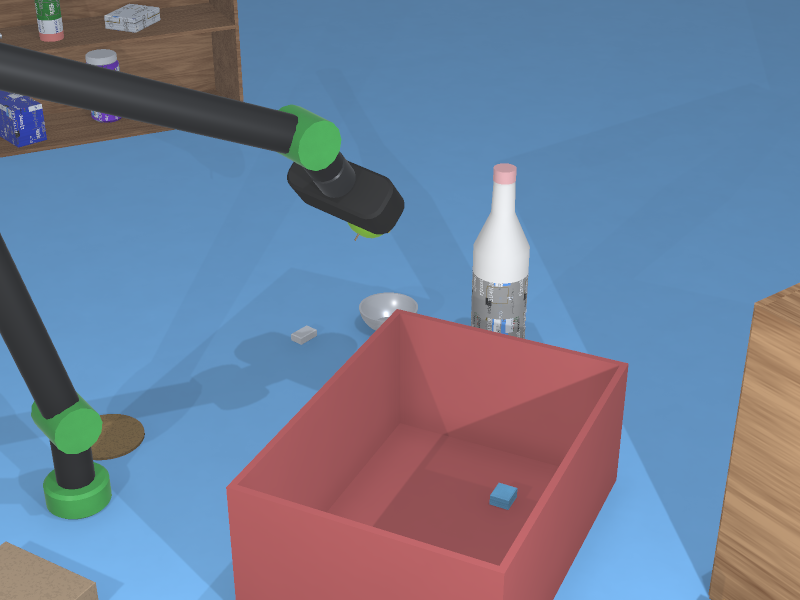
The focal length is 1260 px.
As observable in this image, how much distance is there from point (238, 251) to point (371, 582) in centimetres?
95.7

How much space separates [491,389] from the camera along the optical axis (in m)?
1.566

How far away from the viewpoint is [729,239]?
213.2 centimetres

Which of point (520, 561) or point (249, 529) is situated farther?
point (249, 529)

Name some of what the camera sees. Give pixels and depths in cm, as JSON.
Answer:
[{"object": "block", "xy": [503, 496], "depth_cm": 149.7}, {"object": "bottle", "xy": [501, 263], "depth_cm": 166.9}]

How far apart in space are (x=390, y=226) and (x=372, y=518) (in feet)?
1.157

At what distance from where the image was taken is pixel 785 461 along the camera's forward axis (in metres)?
1.221

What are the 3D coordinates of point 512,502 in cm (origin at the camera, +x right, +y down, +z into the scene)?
(13.5, 24.2, 150.7)

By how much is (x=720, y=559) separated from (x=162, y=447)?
70.7cm

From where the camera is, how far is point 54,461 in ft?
4.832

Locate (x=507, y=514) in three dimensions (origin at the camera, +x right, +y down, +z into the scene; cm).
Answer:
(12.7, 25.4, 149.3)

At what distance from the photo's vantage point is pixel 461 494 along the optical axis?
1.526 metres

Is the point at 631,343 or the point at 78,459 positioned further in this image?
the point at 631,343

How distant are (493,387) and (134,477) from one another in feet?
1.504

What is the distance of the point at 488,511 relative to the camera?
1.498 meters

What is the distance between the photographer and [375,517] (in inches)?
58.59

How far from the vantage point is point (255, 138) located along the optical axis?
1.378 metres

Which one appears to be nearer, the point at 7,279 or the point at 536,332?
the point at 7,279
